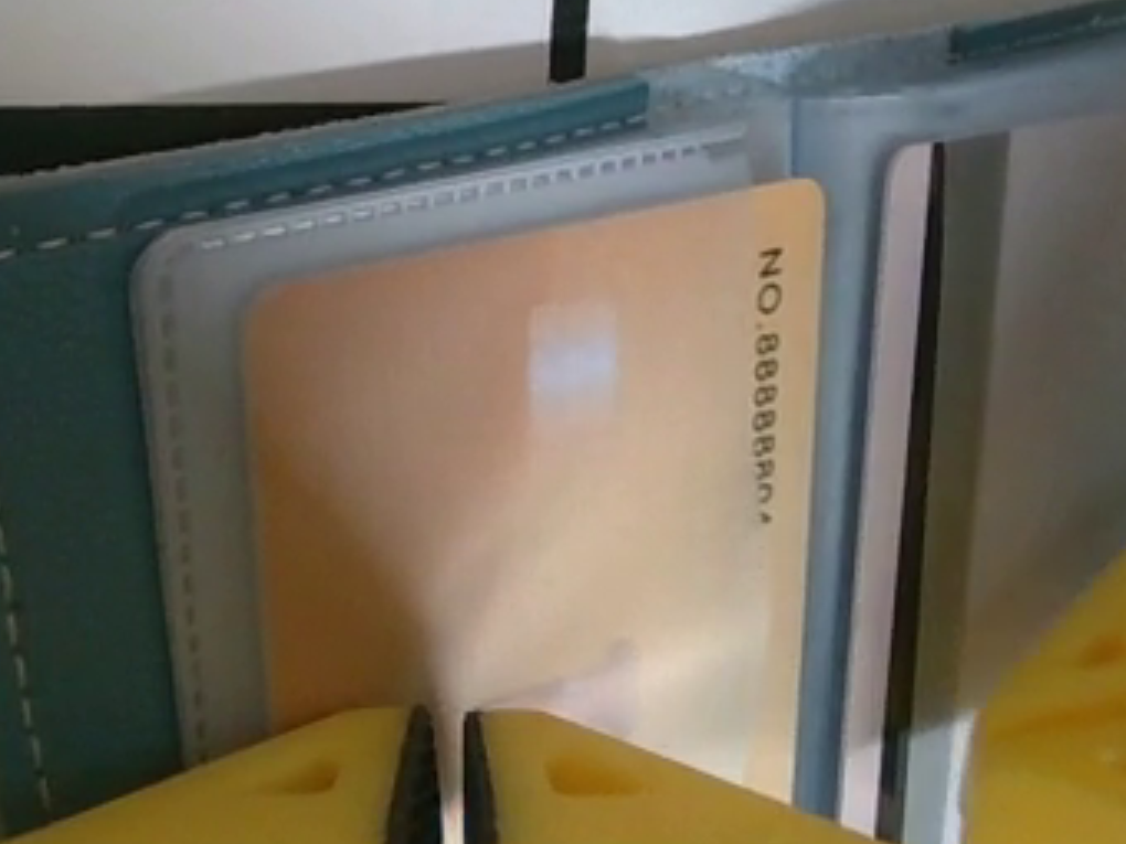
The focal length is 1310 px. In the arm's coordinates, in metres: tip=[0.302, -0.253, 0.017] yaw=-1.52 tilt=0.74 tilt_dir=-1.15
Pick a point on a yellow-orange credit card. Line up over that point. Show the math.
Yellow-orange credit card: pixel (531, 455)
Where the gripper would land: (432, 761)
Error right in the picture ≈ 0.008 m
Error up in the picture ≈ 0.023 m
Picture right, in the arm's axes = (cos(yaw), sin(yaw)) = (cos(-1.52), sin(-1.52)) = (0.051, -0.999)
Picture up, in the arm's axes = (-sin(yaw), cos(yaw)) = (0.999, 0.051)
Move = error right · picture right + error up · picture up = 0.008 · (0.051, -0.999) + 0.023 · (0.999, 0.051) = (0.023, -0.007) m
Goal = tip + move = (0.302, -0.253) + (0.023, -0.007) = (0.325, -0.260) m
Length of the move = √(0.023² + (-0.007)²) = 0.024 m
Already lined up (within 0.02 m)? 0.024 ≥ 0.02, so no
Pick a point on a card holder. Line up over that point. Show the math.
Card holder: pixel (38, 484)
Where the gripper would land: (432, 761)
Error right in the picture ≈ -0.026 m
Error up in the picture ≈ 0.026 m
Picture right, in the arm's axes = (cos(yaw), sin(yaw)) = (cos(-1.52), sin(-1.52)) = (0.051, -0.999)
Picture up, in the arm's axes = (-sin(yaw), cos(yaw)) = (0.999, 0.051)
Move = error right · picture right + error up · picture up = -0.026 · (0.051, -0.999) + 0.026 · (0.999, 0.051) = (0.025, 0.027) m
Goal = tip + move = (0.302, -0.253) + (0.025, 0.027) = (0.327, -0.226) m
Length of the move = √(0.025² + 0.027²) = 0.037 m
Already lined up (within 0.02 m)? 0.037 ≥ 0.02, so no
